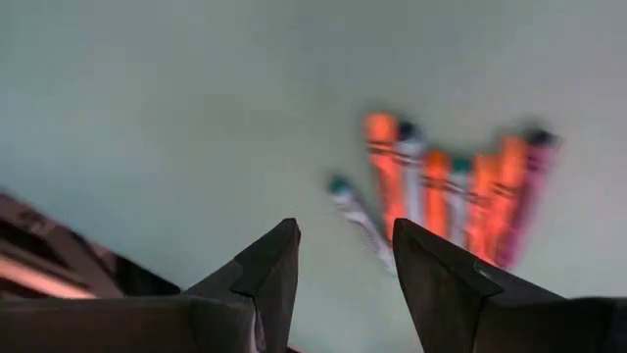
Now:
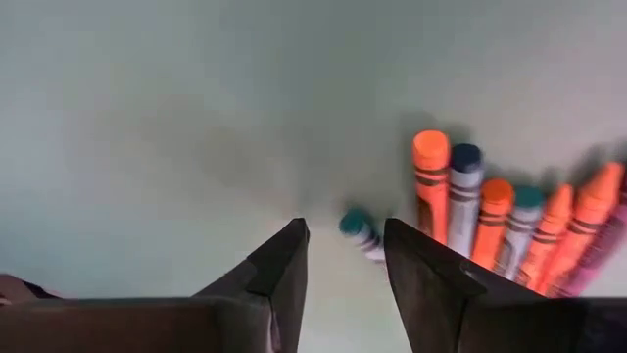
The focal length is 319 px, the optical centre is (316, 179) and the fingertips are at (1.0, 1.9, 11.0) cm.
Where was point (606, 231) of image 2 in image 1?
[524, 195]
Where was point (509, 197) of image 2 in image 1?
[446, 165]
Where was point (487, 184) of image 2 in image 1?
[429, 155]
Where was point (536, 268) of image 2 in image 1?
[474, 226]
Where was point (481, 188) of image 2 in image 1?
[423, 157]
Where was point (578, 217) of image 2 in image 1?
[500, 182]
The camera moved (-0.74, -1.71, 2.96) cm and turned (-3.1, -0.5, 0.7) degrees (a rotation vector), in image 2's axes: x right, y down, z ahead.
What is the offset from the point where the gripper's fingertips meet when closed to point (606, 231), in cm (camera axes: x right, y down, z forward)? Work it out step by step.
In image 1: (524, 195)
Lens distortion: small
With the camera's turn undone = (524, 195) rotated by (3.1, 0.5, -0.7) degrees = (528, 175)
Parallax in x = 528 − 606 = -78 px
Pixels from centre = 528 − 316 = 212 px
Depth = (focal length × move right − pixels from centre × move ahead) / parallax = (319 × (-0.74) − 212 × 2.96) / (-78) = (-236.06 − 627.52) / (-78) = -863.58 / (-78) = 11.1 cm
Right of the camera ≈ 10.3 cm
Down from the camera ≈ 1.8 cm
Offset = (right, down, depth) − fingertips = (10.3, 1.8, 11.1) − (1.0, 1.9, 11.0) = (9.3, -0.1, 0.1) cm
If I closed now, would that point be between the fingertips? no
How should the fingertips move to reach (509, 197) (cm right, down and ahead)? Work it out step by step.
In image 1: (446, 165)
Lens distortion: small
With the camera's turn undone = (446, 165) rotated by (3.1, 0.5, -0.7) degrees = (449, 146)
Parallax in x = 449 − 509 = -60 px
Pixels from centre = 449 − 316 = 133 px
Depth = (focal length × move right − pixels from centre × move ahead) / parallax = (319 × (-0.74) − 133 × 2.96) / (-60) = (-236.06 − 393.68) / (-60) = -629.74 / (-60) = 10.5 cm
Right of the camera = (x − centre x) × depth / focal length = (509 − 316) × 10.5 / 319 = 6.4 cm
Down from the camera = (y − centre y) × depth / focal length = (197 − 179) × 10.5 / 319 = 0.6 cm
Offset = (right, down, depth) − fingertips = (6.4, 0.6, 10.5) − (1.0, 1.9, 11.0) = (5.4, -1.3, -0.5) cm
If I closed now, would that point be between the fingertips? no
